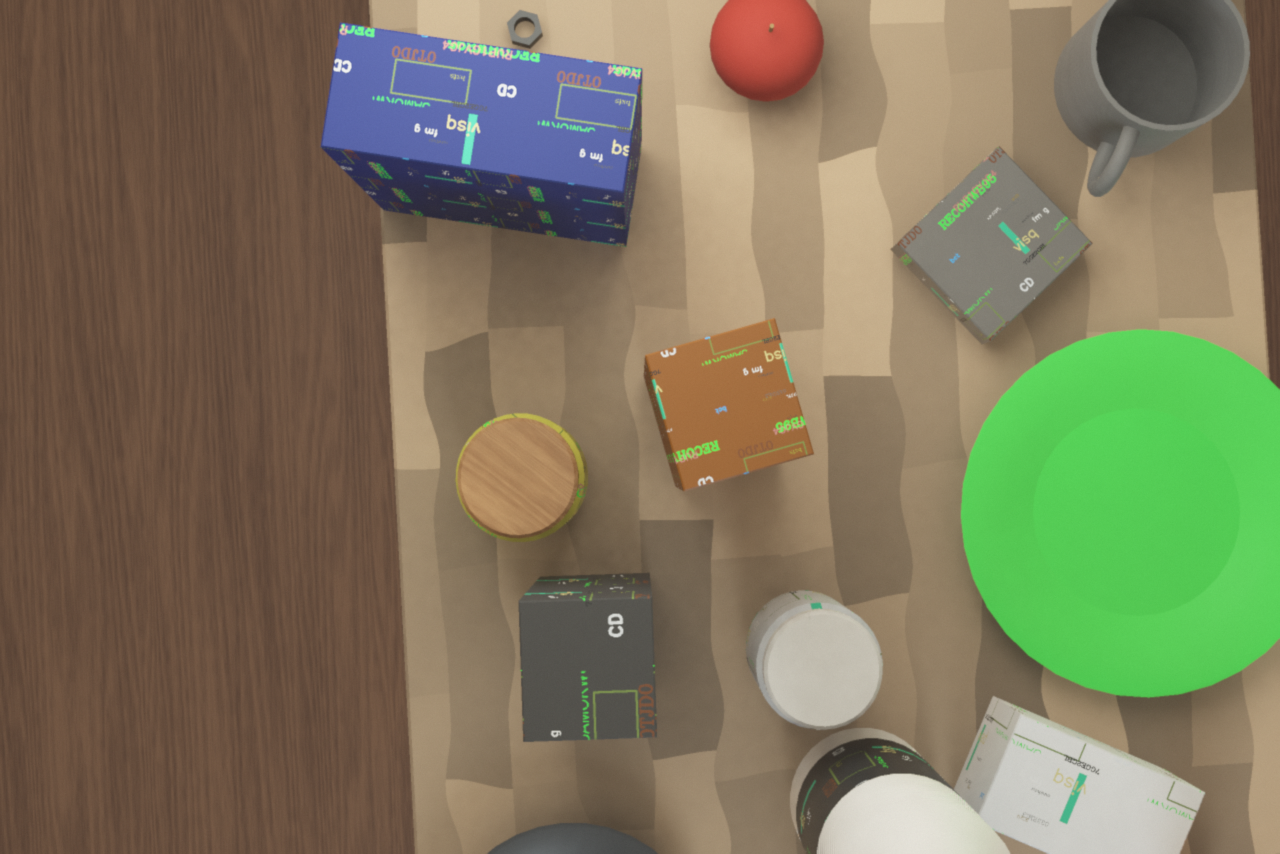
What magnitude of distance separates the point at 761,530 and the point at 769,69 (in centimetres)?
27.3

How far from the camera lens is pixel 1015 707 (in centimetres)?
101.4

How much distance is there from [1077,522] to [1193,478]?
0.246 feet

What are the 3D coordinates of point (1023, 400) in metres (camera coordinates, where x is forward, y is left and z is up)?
(1.026, -0.229, 0.016)

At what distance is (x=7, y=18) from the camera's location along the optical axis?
1.688m

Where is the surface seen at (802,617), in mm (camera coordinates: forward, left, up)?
(923, -87, -102)

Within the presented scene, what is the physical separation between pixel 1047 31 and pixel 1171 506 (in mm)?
298

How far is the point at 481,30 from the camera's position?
104.8cm

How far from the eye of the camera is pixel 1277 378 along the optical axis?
1.681 meters

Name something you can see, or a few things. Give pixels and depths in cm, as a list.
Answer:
- jar (521,477): 94.2 cm

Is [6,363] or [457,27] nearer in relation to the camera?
[457,27]

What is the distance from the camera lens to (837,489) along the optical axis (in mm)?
1042

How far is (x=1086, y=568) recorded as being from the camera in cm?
103.7

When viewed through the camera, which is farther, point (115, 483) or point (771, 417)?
point (115, 483)

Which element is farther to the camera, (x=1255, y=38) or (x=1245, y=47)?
(x=1255, y=38)

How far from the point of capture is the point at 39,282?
5.518 feet

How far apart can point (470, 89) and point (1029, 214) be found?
1.191 feet

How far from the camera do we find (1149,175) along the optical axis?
104.7 cm
